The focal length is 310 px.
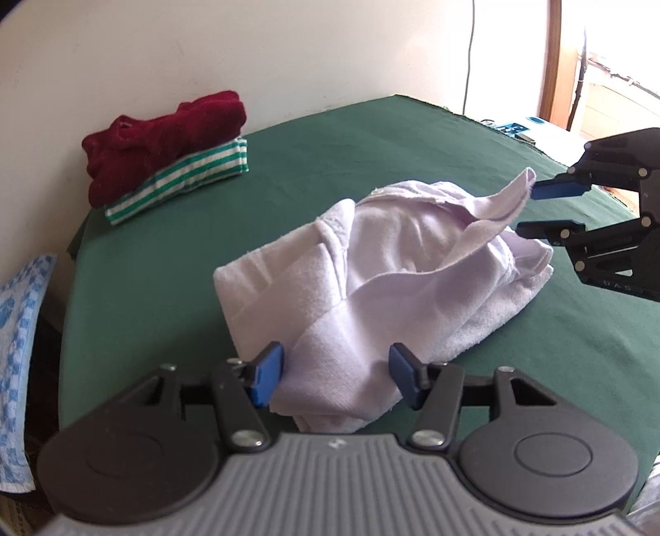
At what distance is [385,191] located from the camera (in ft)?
0.83

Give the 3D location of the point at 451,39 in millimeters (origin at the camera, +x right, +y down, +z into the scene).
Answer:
(347, -732, 719)

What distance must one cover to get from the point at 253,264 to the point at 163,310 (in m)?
0.13

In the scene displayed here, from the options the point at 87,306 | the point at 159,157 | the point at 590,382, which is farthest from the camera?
the point at 159,157

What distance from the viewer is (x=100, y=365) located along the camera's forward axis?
0.23m

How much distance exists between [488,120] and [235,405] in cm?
128.2

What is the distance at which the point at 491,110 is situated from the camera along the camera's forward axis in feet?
3.29

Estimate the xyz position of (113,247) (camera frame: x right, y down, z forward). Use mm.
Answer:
(-326, -38, 358)

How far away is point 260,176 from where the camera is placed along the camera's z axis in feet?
1.49

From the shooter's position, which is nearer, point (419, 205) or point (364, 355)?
point (364, 355)

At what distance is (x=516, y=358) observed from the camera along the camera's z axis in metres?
0.21

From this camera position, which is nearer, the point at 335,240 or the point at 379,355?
the point at 379,355

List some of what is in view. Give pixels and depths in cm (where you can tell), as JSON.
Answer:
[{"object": "green table", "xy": [165, 264], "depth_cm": 32.3}, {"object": "blue checked cloth", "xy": [21, 330]}, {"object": "cable", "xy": [469, 58]}, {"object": "pale lilac garment", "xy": [396, 264]}, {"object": "folded dark red garment", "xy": [161, 140], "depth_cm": 36.0}]

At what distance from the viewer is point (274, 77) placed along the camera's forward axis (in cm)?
57.7

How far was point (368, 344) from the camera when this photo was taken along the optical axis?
0.17 m

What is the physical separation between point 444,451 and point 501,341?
0.642 ft

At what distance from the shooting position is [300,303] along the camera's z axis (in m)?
0.18

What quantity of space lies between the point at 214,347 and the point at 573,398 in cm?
29.9
